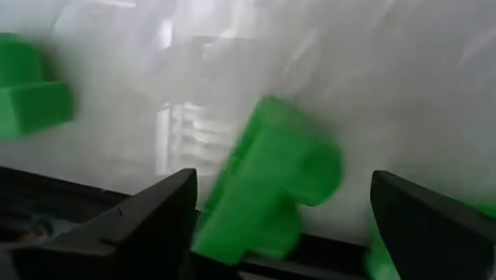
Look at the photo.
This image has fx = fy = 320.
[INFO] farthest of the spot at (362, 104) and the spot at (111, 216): the spot at (362, 104)
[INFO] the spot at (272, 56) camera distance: 5.1 inches
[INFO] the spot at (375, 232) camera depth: 6.0 inches
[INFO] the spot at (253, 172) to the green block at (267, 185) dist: 0.3 inches
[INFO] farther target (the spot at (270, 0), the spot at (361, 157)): the spot at (361, 157)
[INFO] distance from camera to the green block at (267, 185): 4.6 inches
